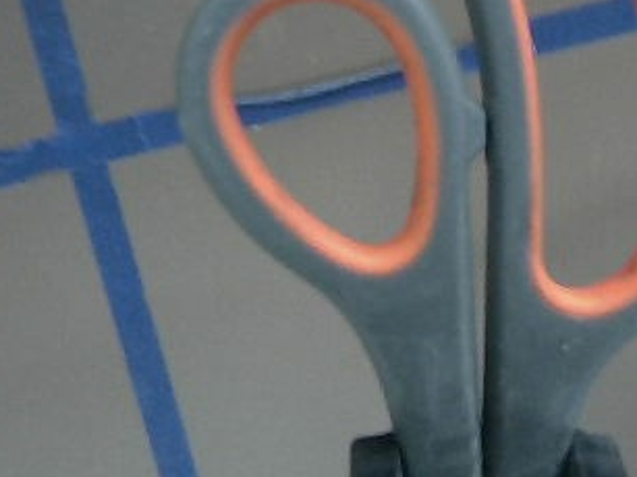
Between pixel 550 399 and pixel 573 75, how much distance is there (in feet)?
0.495

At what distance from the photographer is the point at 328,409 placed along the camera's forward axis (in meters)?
0.299

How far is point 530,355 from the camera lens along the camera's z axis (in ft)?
0.486

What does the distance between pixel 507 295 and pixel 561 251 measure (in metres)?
0.147

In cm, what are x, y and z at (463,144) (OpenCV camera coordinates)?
(2.2, -1.4, 14.3)

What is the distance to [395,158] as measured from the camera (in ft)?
0.918

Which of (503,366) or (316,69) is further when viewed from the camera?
(316,69)

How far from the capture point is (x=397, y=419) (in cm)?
15.2

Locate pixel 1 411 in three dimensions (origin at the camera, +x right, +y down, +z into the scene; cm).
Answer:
(-9.6, 5.2, 30.9)

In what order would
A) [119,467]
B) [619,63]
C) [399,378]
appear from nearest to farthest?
1. [399,378]
2. [619,63]
3. [119,467]

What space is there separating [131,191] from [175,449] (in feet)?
0.266

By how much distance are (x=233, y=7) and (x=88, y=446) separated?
20.0 centimetres

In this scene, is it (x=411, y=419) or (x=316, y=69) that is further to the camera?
(x=316, y=69)

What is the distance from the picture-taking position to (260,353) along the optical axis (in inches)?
11.70

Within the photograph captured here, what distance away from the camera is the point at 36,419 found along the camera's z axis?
310mm

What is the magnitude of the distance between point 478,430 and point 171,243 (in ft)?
0.514

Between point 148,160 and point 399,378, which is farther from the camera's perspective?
point 148,160

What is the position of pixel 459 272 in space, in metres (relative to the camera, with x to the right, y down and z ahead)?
(0.021, 0.005, 0.144)

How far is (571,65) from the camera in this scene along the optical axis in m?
0.276

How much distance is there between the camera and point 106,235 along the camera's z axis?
0.292 meters

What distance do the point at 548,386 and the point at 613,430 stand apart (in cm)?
15.6

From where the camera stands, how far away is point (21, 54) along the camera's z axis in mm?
284

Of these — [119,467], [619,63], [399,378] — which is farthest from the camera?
[119,467]
